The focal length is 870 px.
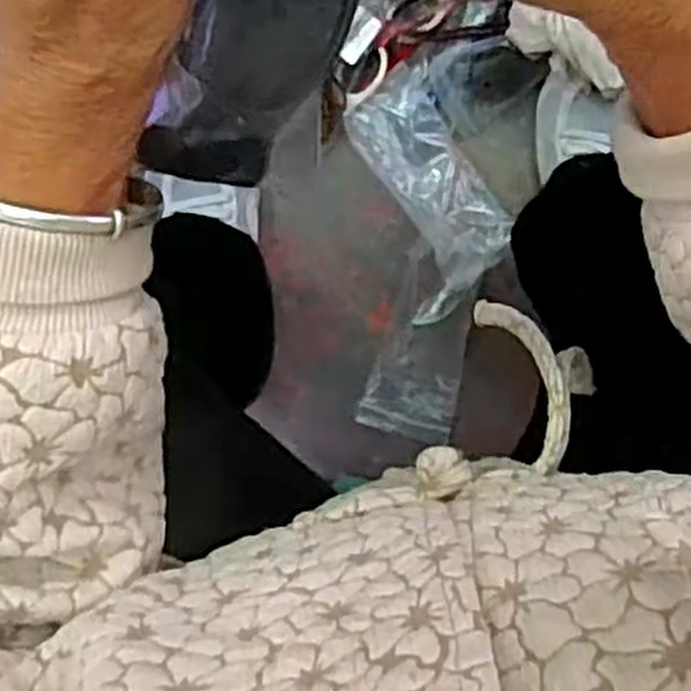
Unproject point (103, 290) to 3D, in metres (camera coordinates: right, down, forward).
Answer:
(-0.071, -0.019, 0.268)

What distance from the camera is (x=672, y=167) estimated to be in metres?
0.243

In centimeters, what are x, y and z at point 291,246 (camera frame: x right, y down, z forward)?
(-4.6, -9.3, 78.0)

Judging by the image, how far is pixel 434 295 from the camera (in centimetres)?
74.5

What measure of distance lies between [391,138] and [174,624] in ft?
1.729

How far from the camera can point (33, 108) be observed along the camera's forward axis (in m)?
0.233

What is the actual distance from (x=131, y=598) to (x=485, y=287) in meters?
0.532

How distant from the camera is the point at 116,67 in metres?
0.226

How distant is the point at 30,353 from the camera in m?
0.254

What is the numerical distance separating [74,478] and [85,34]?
0.142m

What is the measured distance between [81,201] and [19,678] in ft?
0.417

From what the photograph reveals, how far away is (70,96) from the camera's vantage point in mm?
230

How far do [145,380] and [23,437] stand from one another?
40mm

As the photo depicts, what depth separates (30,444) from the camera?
26.1 cm

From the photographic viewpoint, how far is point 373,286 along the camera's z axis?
0.773 m

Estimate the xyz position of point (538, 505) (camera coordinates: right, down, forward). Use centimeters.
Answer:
(5.6, 4.4, 25.9)

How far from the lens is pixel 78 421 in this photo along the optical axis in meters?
0.268
